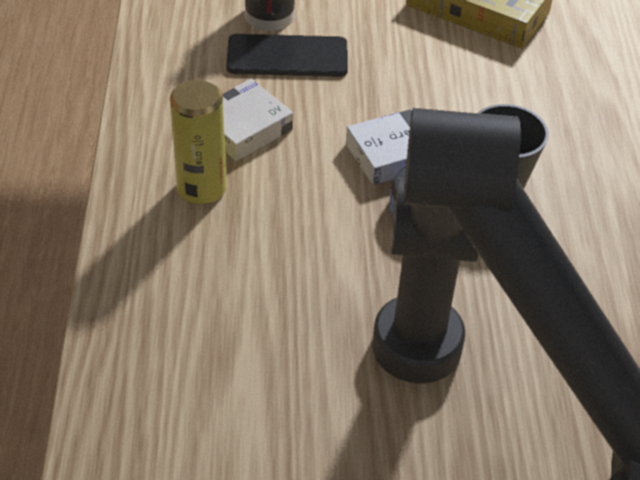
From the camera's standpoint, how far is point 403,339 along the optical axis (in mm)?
1089

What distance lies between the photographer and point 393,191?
1.225 meters

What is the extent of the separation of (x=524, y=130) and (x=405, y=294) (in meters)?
0.311

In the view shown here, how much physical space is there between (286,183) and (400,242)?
325 millimetres

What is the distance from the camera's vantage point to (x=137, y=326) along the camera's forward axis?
1137mm

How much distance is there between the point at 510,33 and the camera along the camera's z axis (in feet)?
4.708

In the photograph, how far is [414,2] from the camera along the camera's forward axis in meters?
1.482

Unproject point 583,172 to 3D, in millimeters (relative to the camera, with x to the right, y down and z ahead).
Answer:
(292, -75, 1301)

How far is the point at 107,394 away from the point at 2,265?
1.372 meters

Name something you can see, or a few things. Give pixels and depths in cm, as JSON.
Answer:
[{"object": "box", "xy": [252, 119], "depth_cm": 130.0}]

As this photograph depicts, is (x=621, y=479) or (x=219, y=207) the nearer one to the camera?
(x=621, y=479)

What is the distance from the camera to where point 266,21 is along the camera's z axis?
1439mm

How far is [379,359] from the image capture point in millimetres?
1106

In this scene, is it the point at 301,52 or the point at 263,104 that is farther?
the point at 301,52

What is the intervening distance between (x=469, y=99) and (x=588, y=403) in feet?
1.933

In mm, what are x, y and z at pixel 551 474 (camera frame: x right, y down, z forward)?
(206, 208, 1042)

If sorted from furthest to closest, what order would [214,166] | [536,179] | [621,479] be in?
[536,179]
[214,166]
[621,479]

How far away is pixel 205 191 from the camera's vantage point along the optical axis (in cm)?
122.9
